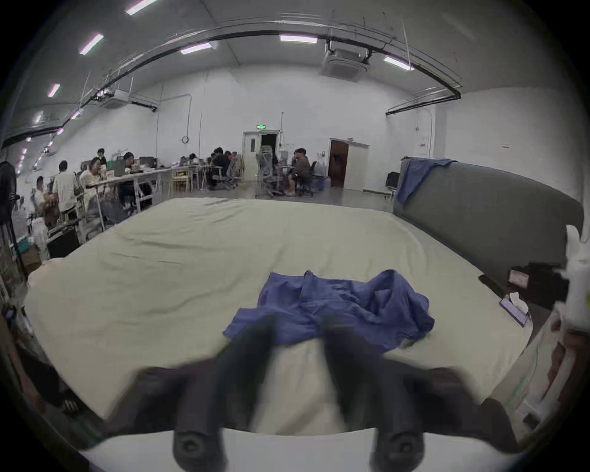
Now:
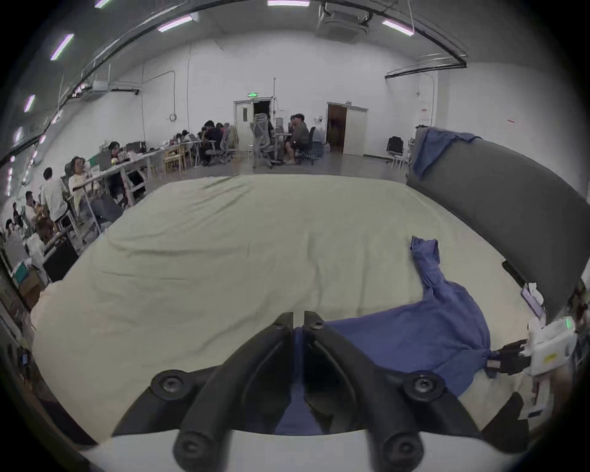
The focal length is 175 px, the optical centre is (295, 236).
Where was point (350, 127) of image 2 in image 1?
[351, 162]
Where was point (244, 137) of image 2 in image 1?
[250, 167]
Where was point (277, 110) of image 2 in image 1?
[283, 143]
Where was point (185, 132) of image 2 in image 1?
[194, 155]
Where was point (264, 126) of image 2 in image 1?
[269, 157]
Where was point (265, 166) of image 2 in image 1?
[267, 195]
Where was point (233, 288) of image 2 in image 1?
[212, 272]
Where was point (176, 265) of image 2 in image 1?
[172, 255]
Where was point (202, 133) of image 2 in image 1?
[211, 159]
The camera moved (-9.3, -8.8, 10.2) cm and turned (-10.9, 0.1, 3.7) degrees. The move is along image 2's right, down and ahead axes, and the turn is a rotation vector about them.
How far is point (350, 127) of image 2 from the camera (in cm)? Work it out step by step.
In image 1: (351, 162)
Lens distortion: too large to triangulate
Depth ≈ 591.9 cm
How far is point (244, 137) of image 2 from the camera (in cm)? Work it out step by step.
In image 1: (250, 167)
Lens distortion: too large to triangulate
Depth ≈ 593.5 cm
